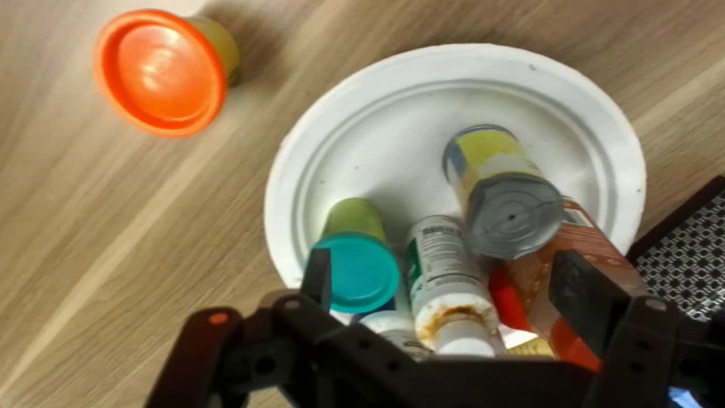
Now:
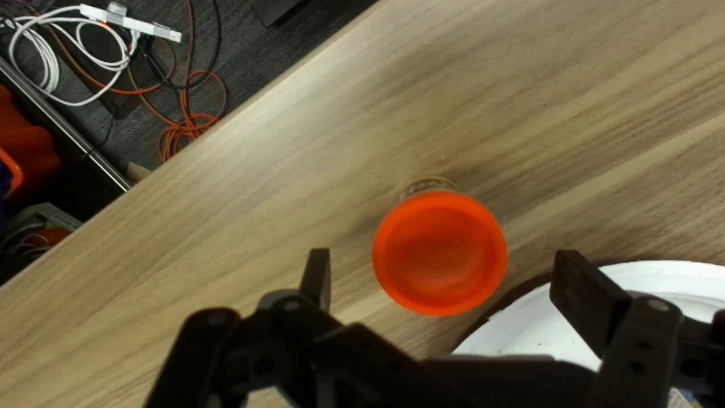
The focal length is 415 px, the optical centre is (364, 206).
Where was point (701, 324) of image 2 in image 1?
on the gripper
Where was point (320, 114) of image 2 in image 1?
out of view
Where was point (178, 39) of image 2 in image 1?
out of view
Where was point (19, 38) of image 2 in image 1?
out of view
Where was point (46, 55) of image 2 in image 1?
out of view
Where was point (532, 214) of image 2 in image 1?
[301, 36]
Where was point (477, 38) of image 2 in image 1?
out of view
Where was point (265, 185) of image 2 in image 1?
[52, 62]
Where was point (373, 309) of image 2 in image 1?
[200, 165]
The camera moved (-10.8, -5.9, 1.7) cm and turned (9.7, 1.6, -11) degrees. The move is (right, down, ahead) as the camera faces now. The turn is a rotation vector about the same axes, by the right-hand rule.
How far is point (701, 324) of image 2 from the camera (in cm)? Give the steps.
Match in image 1: it moves with the camera, so can't triangulate
Depth ~ 11.4 cm
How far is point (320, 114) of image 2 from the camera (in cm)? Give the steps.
Match in image 1: out of view, so can't triangulate
Depth ~ 19.8 cm
